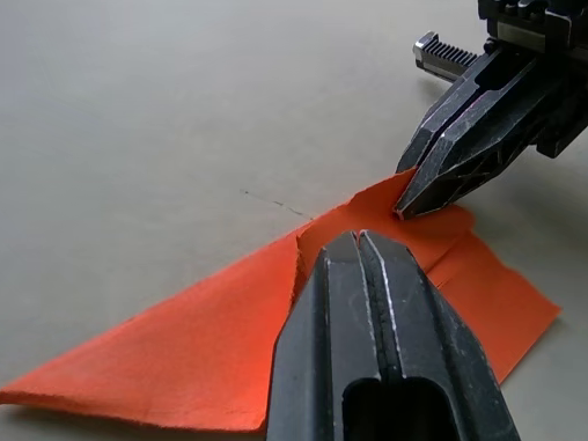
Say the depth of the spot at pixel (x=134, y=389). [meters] 0.099 meters.
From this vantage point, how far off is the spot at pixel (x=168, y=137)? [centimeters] Approximately 15.1 centimeters.
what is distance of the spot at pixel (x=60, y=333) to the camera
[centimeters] The spot at pixel (x=60, y=333) sits about 10.6 centimeters away.
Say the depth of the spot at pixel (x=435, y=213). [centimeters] Roughly 15.2 centimeters from the viewpoint.
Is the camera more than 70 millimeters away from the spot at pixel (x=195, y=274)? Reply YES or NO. YES.
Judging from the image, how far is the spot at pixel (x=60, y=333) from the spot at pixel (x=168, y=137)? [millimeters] The distance is about 70 millimeters.
